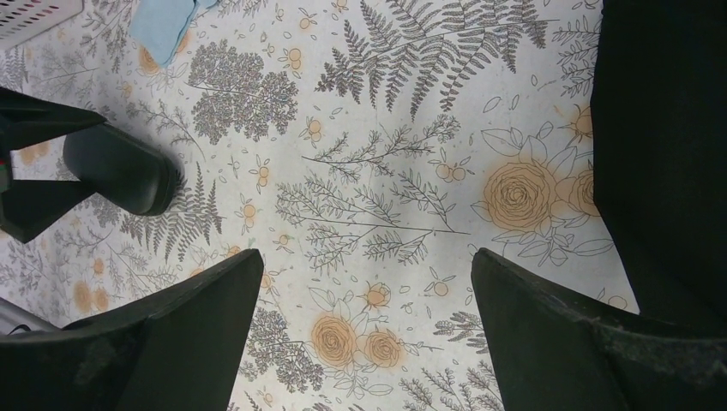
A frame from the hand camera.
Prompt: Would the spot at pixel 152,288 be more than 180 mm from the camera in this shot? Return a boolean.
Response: True

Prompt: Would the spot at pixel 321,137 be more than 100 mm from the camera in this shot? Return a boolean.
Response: True

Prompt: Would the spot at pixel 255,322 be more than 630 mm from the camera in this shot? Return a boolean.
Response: False

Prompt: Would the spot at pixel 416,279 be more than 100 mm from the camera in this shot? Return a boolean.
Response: True

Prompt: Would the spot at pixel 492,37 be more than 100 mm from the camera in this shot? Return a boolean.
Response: True

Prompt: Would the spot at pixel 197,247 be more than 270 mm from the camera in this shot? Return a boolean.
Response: True

